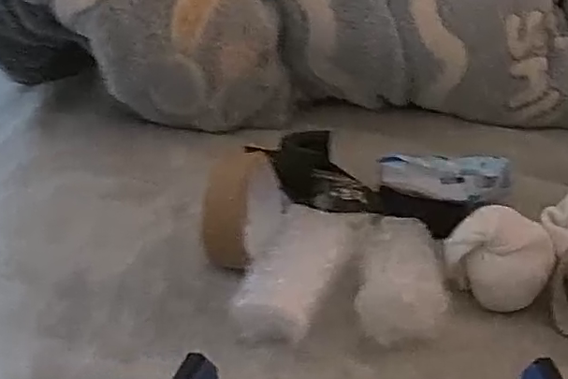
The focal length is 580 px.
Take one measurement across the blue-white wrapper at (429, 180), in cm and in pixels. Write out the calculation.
Physical size ≈ 7.1 cm
Edge pixels: (379, 179), (510, 182)
Size in the image = sqrt((510 - 379)^2 + (182 - 179)^2) = 131 px
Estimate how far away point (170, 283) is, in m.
0.241
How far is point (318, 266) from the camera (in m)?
0.228
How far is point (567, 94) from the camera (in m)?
0.410
